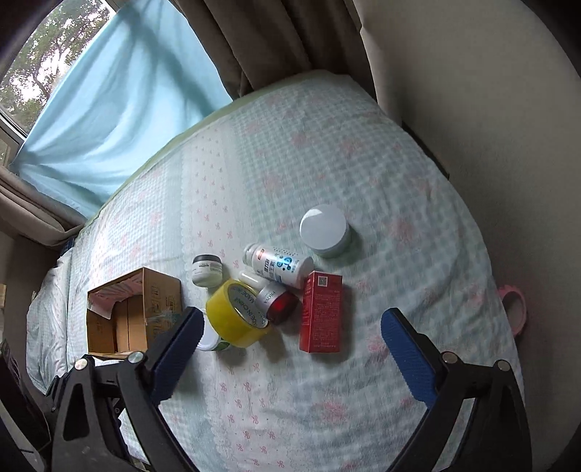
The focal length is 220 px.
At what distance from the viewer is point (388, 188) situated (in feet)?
1.06

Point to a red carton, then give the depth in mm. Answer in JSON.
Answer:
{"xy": [321, 312], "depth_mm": 263}

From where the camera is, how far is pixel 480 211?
37.4 centimetres

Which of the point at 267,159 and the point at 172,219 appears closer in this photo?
the point at 267,159

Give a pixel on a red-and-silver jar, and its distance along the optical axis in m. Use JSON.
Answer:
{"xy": [278, 303], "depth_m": 0.291}

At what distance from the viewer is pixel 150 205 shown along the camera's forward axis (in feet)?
1.84

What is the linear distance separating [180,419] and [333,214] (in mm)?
485

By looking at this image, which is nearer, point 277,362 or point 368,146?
point 277,362

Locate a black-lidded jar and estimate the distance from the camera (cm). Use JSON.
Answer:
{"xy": [207, 271], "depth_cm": 35.2}

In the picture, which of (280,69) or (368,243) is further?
(280,69)

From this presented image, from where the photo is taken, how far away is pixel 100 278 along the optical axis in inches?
22.58

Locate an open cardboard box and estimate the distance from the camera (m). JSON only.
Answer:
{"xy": [135, 312], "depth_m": 0.446}

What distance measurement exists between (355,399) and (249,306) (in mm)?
198

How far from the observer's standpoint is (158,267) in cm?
46.0

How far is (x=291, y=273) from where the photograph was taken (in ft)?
0.98

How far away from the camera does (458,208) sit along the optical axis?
0.891ft

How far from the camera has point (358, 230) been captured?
32.2 centimetres

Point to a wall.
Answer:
(490, 127)

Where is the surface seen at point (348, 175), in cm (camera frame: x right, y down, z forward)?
(9.9, -12.3, 36.0)

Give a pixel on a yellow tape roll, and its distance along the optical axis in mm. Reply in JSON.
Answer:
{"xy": [238, 317], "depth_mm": 262}

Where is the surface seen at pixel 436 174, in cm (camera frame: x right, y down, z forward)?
(24.8, -12.5, 30.4)

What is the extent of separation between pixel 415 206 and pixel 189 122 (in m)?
0.98

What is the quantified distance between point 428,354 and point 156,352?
10.6 centimetres
